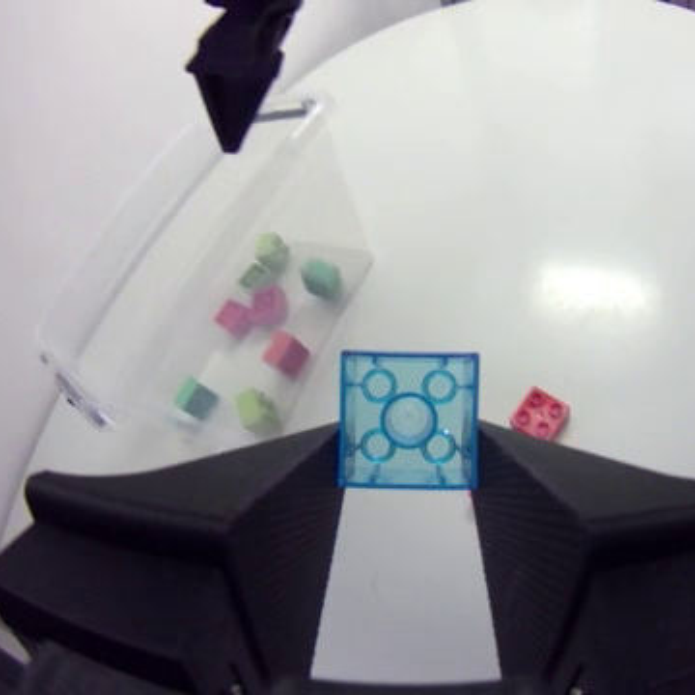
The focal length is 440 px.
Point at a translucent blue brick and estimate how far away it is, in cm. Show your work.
Pixel: (410, 392)
Endpoints: (341, 419), (476, 421)
Span in pixels = √((476 - 341)² + (421 - 419)²) = 135 px
True span ≈ 3.1 cm
Depth = focal length · true span / span in pixels = 440 · 3.1 / 135 = 10.1 cm
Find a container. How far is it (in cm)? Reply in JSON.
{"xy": [217, 199], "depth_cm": 41.0}
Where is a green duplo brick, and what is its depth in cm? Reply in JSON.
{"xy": [255, 406], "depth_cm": 32.4}
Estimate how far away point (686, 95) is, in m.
0.434
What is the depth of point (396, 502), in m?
0.300
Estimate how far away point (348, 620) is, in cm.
25.9
